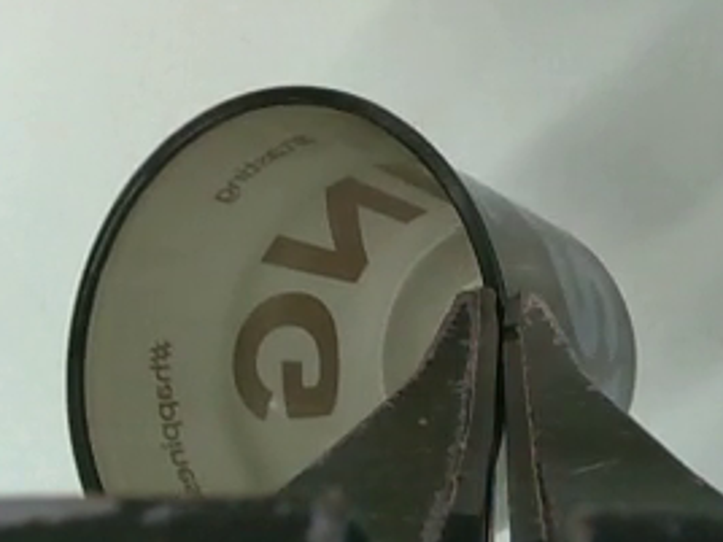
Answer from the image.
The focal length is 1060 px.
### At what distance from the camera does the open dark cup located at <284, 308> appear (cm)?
22.3 cm from the camera.

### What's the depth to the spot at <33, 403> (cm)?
About 40.8 cm.

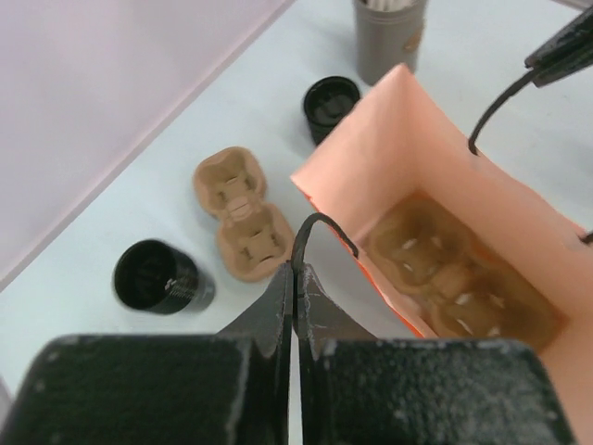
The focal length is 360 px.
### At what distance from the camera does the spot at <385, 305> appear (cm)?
51.3 cm from the camera.

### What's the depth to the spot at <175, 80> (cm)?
About 68.1 cm.

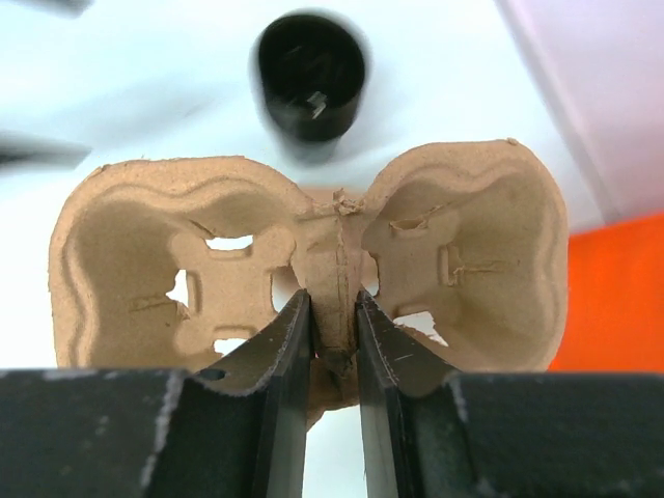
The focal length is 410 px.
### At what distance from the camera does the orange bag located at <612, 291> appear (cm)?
31.5 cm from the camera.

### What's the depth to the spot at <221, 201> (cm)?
About 13.9 cm.

